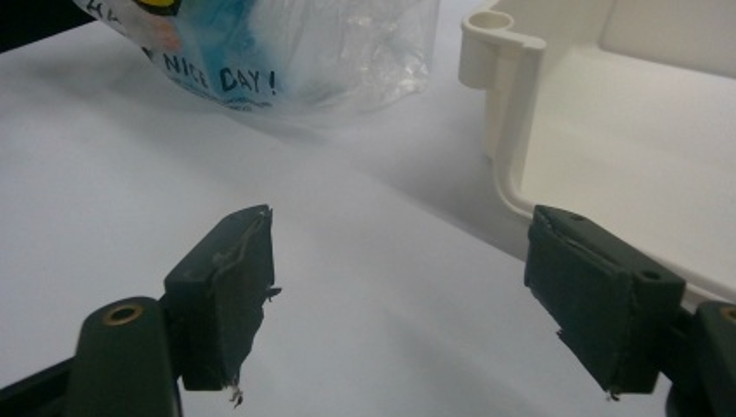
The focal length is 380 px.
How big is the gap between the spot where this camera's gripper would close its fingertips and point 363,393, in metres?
0.067

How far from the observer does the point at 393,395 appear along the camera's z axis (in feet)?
0.447

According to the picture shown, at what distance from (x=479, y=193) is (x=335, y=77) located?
0.380 feet

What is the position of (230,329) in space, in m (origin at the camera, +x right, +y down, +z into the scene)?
(-0.026, 0.023, 0.072)

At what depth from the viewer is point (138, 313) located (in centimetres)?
6.5

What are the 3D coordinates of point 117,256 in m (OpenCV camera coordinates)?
(-0.125, 0.024, 0.188)

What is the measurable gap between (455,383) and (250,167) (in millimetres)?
159

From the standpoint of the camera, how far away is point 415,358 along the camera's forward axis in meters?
0.144

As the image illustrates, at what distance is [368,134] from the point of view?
23.4 cm

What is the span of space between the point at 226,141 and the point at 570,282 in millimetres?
217

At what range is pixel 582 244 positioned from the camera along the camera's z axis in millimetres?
78

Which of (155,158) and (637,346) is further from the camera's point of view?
(155,158)

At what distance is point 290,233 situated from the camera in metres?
0.189

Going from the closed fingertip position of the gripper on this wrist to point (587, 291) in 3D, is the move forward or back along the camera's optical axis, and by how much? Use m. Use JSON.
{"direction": "back", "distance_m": 0.038}

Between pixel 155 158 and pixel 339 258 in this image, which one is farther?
pixel 155 158

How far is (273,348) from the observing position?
15.1 cm

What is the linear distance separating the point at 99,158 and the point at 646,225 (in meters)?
0.310

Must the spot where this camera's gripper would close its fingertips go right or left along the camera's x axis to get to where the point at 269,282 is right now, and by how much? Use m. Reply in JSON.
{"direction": "left", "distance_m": 0.033}

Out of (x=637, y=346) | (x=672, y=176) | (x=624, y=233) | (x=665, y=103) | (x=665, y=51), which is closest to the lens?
(x=637, y=346)

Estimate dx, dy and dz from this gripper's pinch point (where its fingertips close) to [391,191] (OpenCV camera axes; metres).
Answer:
(0.004, -0.015, 0.089)

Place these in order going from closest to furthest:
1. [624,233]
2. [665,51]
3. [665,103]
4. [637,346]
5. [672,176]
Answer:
[637,346] → [624,233] → [672,176] → [665,103] → [665,51]

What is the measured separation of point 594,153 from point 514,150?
0.286 feet

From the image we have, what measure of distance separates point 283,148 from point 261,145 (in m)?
0.016

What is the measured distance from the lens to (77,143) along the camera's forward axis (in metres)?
0.253

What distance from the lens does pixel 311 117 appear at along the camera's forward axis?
24.9 centimetres

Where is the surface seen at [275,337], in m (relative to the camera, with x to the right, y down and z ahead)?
(-0.038, 0.053, 0.154)

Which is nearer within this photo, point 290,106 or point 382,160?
point 382,160
